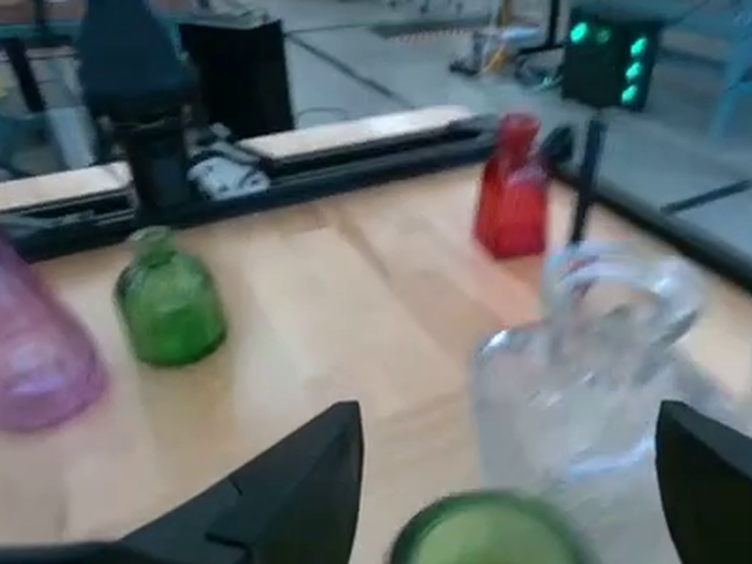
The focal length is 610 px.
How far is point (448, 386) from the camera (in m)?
0.39
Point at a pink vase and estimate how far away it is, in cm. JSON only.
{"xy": [25, 346], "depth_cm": 33.8}
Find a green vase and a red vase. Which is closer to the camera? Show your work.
Green vase: at (168, 297), depth: about 38.5 cm
Red vase: at (514, 190), depth: about 49.1 cm
Compare the depths: 38.5 < 49.1
Closer to the camera: green vase
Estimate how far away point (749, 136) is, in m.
3.12
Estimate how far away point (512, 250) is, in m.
0.52
